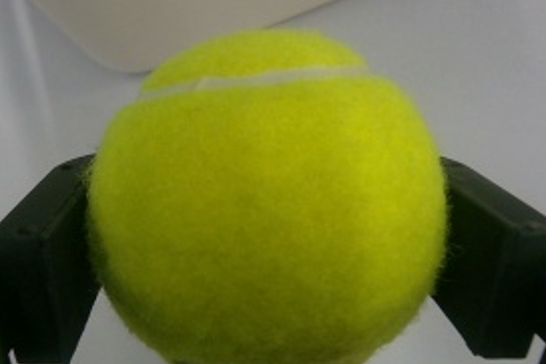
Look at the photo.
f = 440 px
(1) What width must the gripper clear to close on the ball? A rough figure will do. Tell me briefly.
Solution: For the ball, the width is 6 cm.
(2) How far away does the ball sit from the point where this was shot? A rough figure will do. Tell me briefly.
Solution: From the viewpoint of this photo, the ball is 7 cm away.
